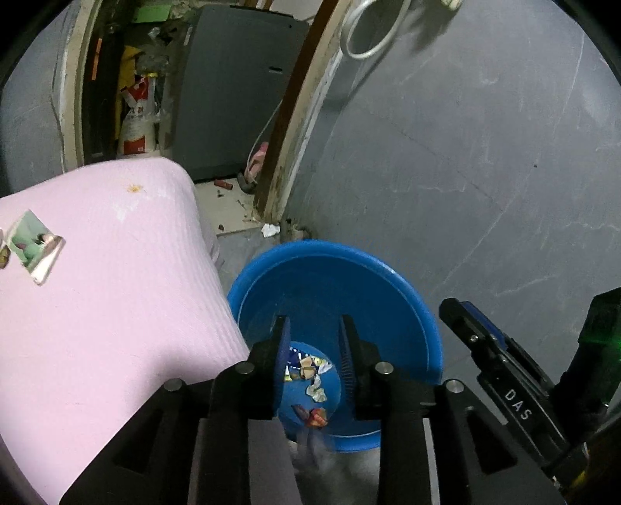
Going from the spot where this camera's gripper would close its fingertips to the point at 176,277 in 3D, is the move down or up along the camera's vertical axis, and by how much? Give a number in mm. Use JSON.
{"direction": "up", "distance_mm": 26}

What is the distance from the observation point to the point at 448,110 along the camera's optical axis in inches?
16.90

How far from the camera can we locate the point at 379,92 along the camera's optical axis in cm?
56.2

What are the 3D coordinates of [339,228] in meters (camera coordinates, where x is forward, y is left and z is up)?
(0.839, -0.099, 0.121)

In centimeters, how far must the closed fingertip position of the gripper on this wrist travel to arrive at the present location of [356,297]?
25.4

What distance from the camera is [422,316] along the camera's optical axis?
0.980ft

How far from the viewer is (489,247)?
0.45m

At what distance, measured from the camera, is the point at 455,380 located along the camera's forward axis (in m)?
0.07

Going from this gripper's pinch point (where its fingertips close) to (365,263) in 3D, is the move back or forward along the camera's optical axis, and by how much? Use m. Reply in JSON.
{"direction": "forward", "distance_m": 0.209}

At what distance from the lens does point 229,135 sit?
2.973 ft

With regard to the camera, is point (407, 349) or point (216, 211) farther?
point (216, 211)

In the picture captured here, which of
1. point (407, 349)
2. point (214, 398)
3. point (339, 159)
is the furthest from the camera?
point (339, 159)

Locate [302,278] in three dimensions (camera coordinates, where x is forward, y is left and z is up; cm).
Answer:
(35.0, 1.3, -2.4)

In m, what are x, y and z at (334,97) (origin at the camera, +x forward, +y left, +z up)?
(0.638, -0.074, 0.535)

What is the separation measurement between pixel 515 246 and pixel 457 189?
0.652 feet

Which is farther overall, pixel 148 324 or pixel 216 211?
pixel 216 211

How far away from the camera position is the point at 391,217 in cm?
66.0

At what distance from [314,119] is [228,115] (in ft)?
1.39

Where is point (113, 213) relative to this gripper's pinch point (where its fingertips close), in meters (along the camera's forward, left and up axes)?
(0.000, 0.150, 0.072)

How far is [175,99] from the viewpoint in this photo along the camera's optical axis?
680 mm

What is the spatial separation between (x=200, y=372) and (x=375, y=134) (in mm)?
727

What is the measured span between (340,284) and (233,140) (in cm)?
91.4

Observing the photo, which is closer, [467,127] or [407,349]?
[407,349]

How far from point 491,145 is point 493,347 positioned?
0.52m

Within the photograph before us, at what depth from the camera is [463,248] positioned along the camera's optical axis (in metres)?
0.51

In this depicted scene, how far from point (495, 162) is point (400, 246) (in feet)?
1.19

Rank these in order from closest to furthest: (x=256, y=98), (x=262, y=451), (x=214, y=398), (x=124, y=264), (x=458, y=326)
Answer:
1. (x=214, y=398)
2. (x=262, y=451)
3. (x=124, y=264)
4. (x=458, y=326)
5. (x=256, y=98)
